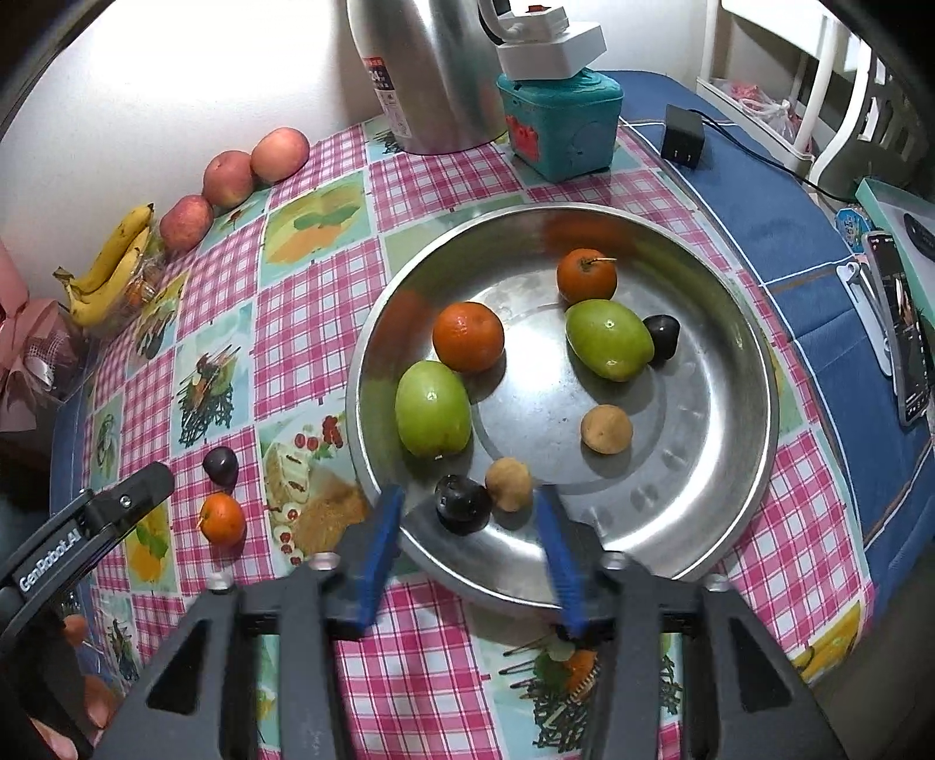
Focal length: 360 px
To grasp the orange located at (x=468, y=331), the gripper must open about 1.5 inches.
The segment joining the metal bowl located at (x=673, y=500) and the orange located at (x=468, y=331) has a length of 5.5 inches.
